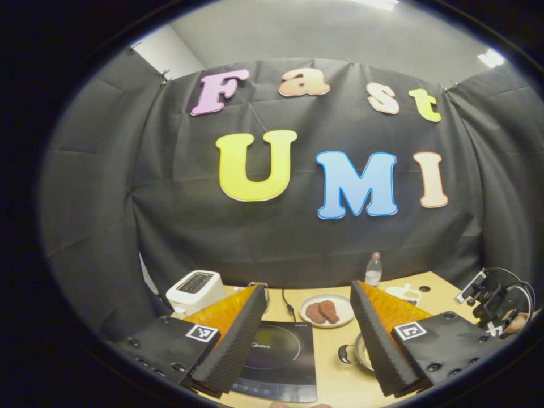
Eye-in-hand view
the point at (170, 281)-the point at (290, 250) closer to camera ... The point at (290, 250)
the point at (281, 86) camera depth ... 0.706 m
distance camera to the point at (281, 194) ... 0.697 m
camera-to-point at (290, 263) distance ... 0.722 m
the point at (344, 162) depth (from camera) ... 0.647 m
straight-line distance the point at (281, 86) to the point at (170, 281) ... 1.291 m
